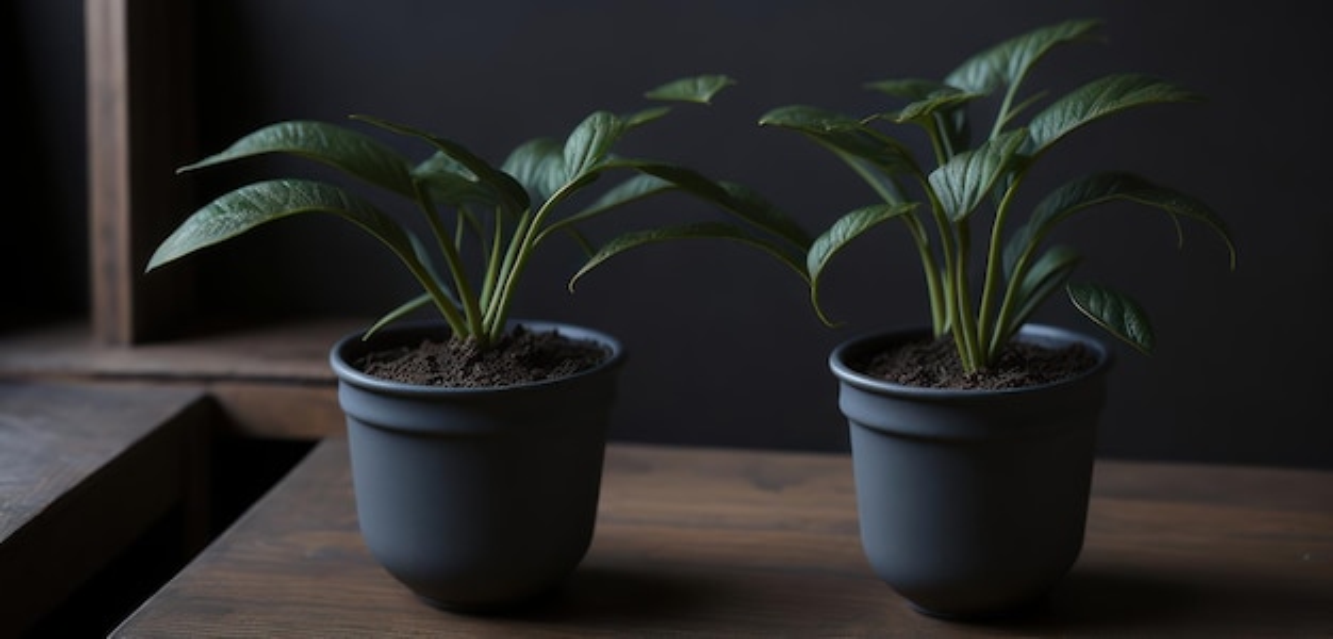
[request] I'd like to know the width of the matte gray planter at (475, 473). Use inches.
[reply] 5.6 inches
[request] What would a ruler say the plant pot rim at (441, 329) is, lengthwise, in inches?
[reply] 5.9 inches
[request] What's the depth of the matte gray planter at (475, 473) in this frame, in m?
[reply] 1.106 metres
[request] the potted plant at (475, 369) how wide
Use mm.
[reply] 318 millimetres
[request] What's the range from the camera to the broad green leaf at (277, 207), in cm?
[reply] 106.9 centimetres
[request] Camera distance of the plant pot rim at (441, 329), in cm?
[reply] 120.8 centimetres
